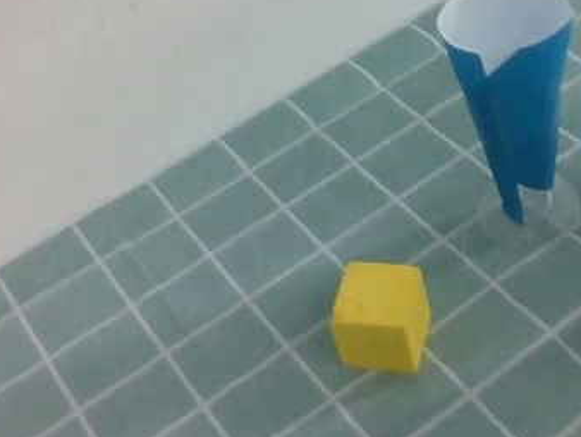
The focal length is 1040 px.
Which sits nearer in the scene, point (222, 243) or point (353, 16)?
point (222, 243)

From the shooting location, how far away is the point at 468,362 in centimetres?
49.1

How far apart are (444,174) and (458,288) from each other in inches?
3.30

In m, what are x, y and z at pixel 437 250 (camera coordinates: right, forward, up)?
(0.077, 0.544, -0.017)

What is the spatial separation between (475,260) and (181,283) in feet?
0.521

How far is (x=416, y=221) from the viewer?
562 millimetres

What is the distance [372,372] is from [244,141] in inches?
7.78

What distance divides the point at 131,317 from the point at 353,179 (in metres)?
0.144

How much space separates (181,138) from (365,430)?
0.239 m

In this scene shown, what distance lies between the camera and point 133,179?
0.639 metres

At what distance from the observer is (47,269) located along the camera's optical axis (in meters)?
0.607

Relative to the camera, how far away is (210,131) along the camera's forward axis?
2.134 feet

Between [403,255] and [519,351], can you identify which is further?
[403,255]

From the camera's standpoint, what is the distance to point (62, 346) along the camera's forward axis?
56.3cm

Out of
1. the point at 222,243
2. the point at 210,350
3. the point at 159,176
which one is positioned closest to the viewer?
the point at 210,350

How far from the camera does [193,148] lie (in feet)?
2.132

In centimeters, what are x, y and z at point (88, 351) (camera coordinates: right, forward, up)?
(-10.4, 55.7, -6.8)

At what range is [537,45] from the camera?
43.5cm

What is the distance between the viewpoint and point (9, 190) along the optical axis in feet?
1.961

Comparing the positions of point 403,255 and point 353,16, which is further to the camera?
point 353,16

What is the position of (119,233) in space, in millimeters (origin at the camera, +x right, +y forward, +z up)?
(-98, 614, -8)

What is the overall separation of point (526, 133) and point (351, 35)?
0.218m

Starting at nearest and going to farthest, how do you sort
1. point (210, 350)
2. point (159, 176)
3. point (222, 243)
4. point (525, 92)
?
1. point (525, 92)
2. point (210, 350)
3. point (222, 243)
4. point (159, 176)
